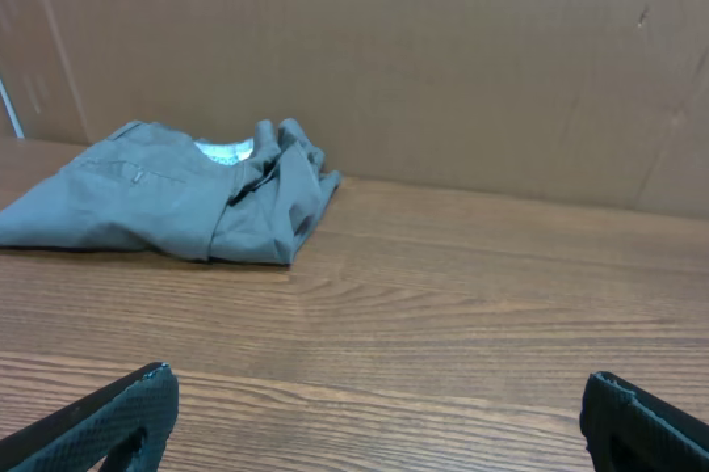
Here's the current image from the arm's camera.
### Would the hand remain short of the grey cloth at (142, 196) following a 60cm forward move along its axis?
No

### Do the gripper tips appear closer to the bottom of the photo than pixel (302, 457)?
No

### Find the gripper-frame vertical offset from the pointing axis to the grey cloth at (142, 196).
6.9cm down

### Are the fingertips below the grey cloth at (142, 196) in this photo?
Yes

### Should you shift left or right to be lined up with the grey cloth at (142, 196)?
Left

